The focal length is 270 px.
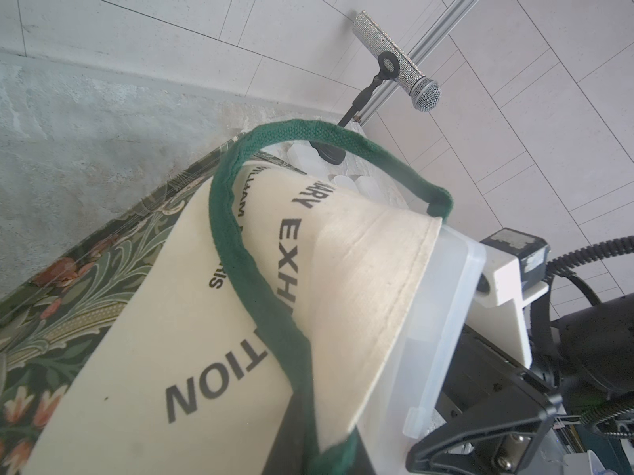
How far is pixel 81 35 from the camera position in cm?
34.5

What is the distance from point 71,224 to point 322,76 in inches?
22.12

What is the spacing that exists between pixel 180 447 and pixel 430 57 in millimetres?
917

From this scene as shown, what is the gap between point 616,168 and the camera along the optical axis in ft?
1.893

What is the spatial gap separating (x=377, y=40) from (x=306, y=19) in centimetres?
13.7

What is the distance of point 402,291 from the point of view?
8.0cm

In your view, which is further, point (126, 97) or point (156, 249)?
point (126, 97)

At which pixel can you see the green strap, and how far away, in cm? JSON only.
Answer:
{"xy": [236, 263], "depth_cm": 12.1}

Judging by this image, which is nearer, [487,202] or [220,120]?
[220,120]

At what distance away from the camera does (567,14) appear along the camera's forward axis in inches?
22.76

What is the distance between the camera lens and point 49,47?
33.8cm

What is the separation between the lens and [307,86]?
63.6cm

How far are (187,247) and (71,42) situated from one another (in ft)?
1.301

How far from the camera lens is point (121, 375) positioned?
106mm

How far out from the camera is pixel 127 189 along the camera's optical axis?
0.312m

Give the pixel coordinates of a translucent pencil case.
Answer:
(433, 329)

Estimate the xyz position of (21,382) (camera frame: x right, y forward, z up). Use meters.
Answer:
(-0.144, 0.128, -0.066)

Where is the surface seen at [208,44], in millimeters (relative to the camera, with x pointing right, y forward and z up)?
(-174, 440, 289)
